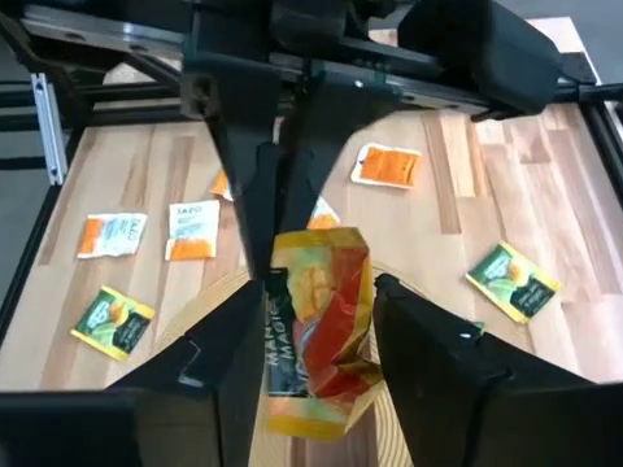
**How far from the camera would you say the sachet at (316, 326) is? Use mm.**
115

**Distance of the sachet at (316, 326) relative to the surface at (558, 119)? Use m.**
0.597

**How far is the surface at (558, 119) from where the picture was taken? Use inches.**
22.8

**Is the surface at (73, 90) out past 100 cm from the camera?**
no

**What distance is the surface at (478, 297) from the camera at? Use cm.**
46.5

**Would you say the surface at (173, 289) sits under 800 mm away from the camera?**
yes

